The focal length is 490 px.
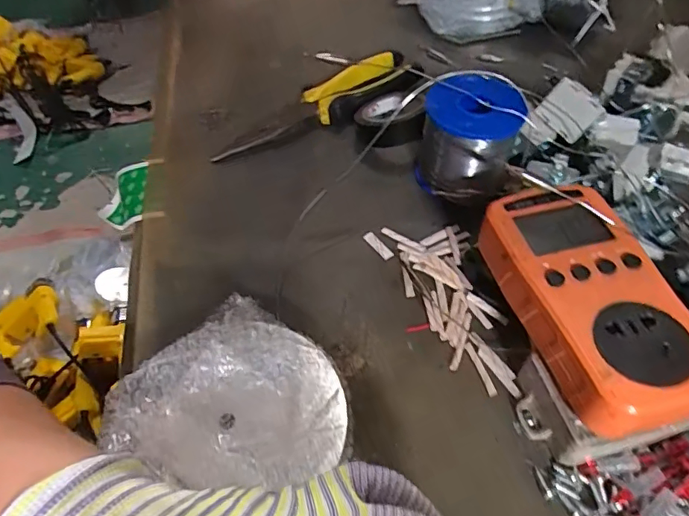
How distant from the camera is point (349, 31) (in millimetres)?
633

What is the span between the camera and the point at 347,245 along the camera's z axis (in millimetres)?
334

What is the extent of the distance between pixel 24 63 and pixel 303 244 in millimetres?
1536

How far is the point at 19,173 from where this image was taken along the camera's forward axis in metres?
1.429

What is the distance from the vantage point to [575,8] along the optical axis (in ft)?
1.482

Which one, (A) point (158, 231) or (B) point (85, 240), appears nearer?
(A) point (158, 231)

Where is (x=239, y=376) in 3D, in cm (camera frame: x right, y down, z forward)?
(-5.0, 5.6, 23.4)

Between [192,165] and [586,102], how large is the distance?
292 mm

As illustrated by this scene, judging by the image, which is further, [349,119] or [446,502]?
[349,119]

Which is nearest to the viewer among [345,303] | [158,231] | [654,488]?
[654,488]

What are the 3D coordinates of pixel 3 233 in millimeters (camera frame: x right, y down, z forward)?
(-894, -63, 1291)

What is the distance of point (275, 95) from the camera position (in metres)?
0.464

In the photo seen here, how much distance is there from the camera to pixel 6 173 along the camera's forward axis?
56.25 inches

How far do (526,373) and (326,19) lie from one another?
1.691 ft

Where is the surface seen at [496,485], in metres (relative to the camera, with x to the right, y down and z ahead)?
(0.075, 0.112, 0.243)

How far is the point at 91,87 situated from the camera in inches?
58.45

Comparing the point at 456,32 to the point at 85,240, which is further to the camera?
the point at 85,240

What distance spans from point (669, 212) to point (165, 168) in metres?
0.348

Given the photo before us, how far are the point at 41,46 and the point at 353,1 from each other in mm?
1368

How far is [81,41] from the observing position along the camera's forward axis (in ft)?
5.133

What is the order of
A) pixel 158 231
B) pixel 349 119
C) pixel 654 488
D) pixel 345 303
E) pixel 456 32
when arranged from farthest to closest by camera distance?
pixel 456 32 > pixel 349 119 > pixel 158 231 > pixel 345 303 > pixel 654 488

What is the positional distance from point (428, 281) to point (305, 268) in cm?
8.0

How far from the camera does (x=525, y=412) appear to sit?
0.858ft
